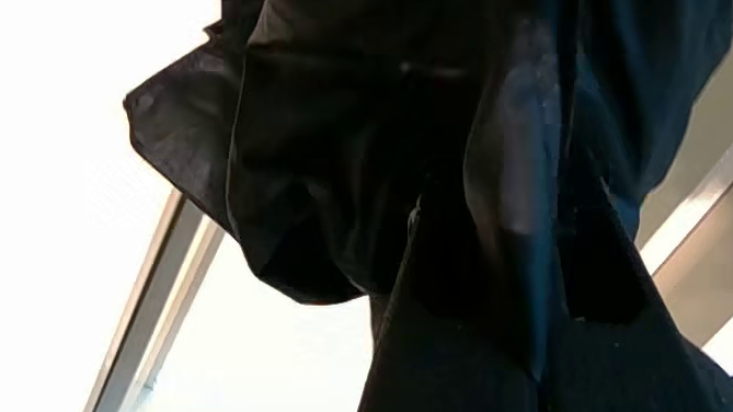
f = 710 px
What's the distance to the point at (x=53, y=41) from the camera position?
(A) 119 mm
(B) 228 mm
(B) 228 mm

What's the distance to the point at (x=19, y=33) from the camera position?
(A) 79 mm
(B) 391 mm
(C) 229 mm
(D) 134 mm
(C) 229 mm

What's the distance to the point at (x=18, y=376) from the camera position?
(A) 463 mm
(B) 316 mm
(B) 316 mm

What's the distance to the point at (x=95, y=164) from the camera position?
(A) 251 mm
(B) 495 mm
(A) 251 mm

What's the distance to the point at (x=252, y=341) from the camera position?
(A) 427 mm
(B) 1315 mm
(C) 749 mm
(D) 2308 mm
(A) 427 mm

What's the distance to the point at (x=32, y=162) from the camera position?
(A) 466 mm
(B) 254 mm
(B) 254 mm

